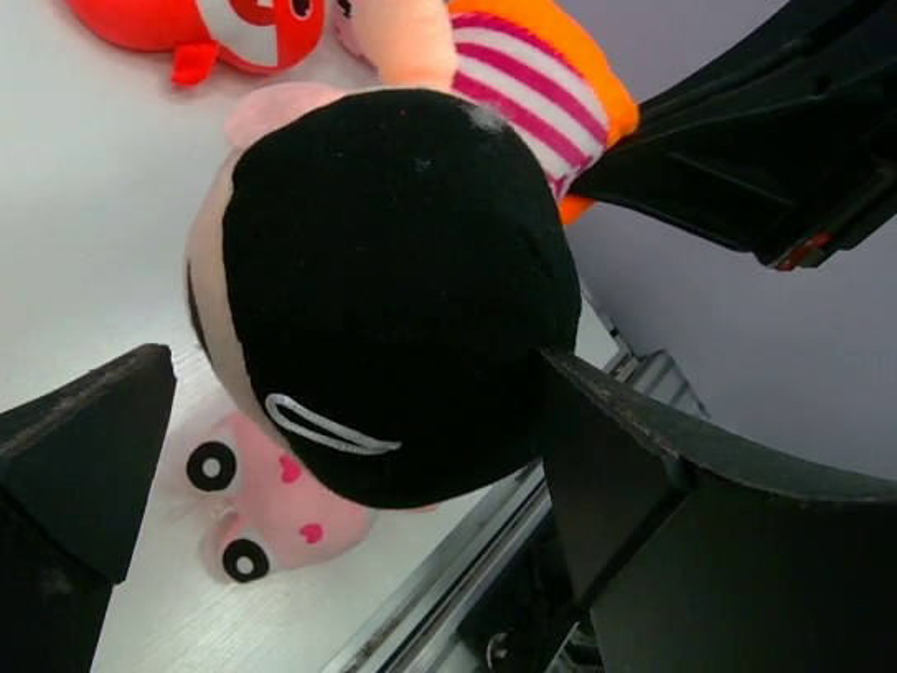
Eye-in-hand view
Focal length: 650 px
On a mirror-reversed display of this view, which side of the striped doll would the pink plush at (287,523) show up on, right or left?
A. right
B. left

A.

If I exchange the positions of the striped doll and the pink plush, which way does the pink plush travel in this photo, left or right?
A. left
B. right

B.

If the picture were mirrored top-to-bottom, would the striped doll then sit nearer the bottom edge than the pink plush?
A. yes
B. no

A.

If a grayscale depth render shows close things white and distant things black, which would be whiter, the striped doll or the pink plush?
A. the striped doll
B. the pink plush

A.

